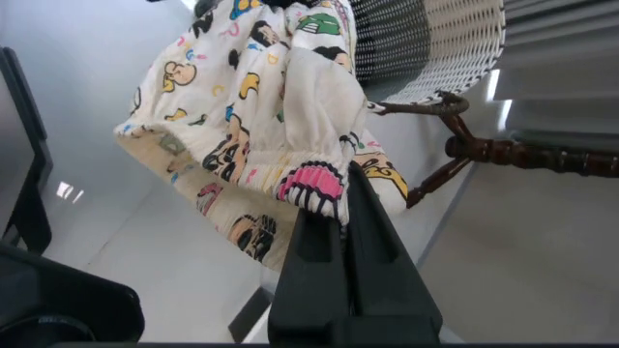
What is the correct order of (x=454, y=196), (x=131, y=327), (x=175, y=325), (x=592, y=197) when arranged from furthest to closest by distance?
1. (x=454, y=196)
2. (x=592, y=197)
3. (x=175, y=325)
4. (x=131, y=327)

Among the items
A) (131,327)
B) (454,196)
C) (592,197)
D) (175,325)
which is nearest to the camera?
(131,327)

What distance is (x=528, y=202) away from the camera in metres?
1.14

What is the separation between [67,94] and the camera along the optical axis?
64.5 centimetres

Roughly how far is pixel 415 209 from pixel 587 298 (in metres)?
0.56

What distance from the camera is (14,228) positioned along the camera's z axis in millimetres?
458

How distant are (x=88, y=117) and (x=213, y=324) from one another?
642mm

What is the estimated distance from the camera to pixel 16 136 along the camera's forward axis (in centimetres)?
42.5

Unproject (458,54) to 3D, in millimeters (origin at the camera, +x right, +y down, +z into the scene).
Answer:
(311, -251, 643)

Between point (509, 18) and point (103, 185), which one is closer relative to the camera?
point (103, 185)

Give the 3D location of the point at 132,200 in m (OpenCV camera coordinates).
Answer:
(-0.424, 0.060, 0.747)

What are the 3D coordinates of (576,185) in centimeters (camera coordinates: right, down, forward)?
(92.6, 3.2, 106.8)

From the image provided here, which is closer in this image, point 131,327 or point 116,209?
point 131,327

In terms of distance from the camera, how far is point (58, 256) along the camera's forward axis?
0.68 meters

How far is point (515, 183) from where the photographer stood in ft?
3.94

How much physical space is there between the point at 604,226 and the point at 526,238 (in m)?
0.21

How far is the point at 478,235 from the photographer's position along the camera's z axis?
1195 millimetres

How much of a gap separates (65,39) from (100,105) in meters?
0.14

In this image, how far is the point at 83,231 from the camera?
0.70 m

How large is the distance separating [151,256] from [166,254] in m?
0.04

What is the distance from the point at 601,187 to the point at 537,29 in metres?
0.56

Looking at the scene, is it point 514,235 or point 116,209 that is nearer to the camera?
point 116,209

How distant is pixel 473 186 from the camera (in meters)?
1.30
